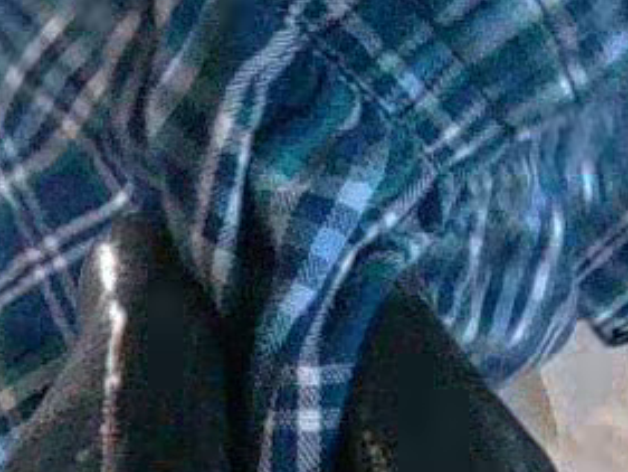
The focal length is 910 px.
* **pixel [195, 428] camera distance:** 61 millimeters
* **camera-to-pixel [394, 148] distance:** 78 millimeters
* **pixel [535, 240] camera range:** 116 millimeters
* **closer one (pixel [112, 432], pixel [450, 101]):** pixel [112, 432]
